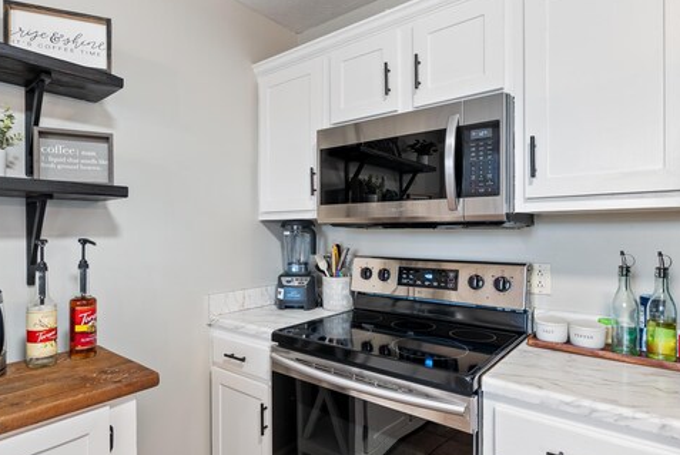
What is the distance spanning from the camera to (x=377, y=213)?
1766 millimetres

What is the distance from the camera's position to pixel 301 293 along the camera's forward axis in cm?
211

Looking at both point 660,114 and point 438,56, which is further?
point 438,56

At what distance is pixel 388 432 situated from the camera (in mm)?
1364

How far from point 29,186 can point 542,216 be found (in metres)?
1.85

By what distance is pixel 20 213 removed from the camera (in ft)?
4.36

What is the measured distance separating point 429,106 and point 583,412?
1.12m

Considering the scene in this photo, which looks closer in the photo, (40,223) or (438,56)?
(40,223)

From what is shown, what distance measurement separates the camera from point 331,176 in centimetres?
192

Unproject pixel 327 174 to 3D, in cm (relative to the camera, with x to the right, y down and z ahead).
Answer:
(-7, -24, 192)

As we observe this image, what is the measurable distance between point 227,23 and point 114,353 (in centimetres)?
164

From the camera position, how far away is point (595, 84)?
4.48ft

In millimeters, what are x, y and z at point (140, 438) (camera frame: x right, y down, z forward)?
(-831, 875, 1656)

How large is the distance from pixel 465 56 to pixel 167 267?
1.47m

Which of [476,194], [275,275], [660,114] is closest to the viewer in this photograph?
[660,114]

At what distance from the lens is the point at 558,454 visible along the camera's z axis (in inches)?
44.7

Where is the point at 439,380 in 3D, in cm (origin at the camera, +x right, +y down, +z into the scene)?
(29, 45, 126)

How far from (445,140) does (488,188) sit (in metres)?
0.23

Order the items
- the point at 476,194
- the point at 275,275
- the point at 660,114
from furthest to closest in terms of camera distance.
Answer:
the point at 275,275, the point at 476,194, the point at 660,114

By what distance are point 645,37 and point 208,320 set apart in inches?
75.0

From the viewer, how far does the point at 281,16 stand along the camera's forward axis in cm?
232

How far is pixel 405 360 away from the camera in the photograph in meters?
1.38

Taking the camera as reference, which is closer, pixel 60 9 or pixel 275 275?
pixel 60 9
